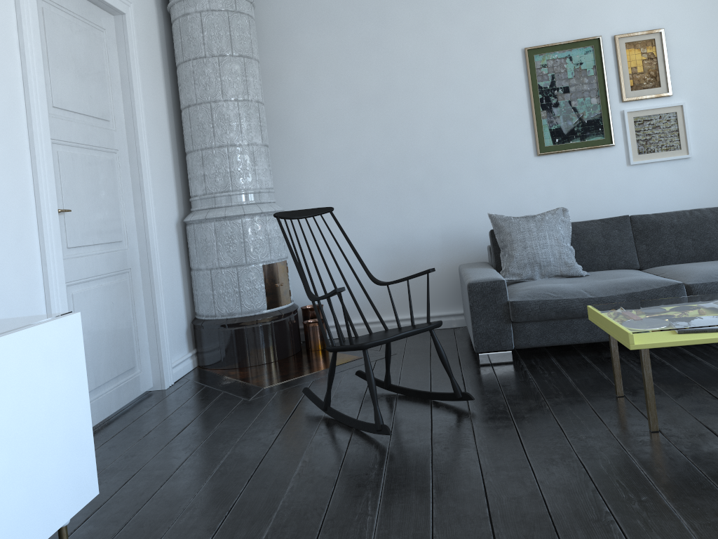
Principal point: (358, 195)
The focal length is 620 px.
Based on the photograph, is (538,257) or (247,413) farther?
(538,257)

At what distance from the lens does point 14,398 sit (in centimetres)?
172

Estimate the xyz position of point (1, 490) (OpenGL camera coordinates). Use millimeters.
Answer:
(-946, -780, -1634)

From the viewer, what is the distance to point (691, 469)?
201 cm

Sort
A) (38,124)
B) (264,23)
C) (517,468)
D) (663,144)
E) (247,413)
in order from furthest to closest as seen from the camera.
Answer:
(264,23) → (663,144) → (247,413) → (38,124) → (517,468)

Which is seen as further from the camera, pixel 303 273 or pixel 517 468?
pixel 303 273

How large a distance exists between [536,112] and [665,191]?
3.57ft

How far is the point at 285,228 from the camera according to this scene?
14.9ft

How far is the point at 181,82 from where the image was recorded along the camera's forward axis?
172 inches

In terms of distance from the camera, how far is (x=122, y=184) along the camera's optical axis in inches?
147

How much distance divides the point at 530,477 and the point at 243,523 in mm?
963

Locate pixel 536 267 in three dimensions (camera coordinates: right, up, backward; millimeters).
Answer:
(1122, -451, -3911)

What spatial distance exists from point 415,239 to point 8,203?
2.86 metres

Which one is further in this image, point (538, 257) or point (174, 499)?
point (538, 257)

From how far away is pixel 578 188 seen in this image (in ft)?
15.0

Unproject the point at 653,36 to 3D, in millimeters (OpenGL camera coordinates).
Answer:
(2161, 1164, -4525)

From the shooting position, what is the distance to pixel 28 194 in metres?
2.76

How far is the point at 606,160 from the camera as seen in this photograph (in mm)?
4565

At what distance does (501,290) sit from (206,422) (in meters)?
1.73

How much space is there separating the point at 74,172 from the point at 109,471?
1.50 m

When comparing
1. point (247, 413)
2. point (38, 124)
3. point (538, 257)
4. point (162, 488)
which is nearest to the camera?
point (162, 488)

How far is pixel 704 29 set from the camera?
4498 millimetres

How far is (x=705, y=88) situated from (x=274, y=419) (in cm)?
378
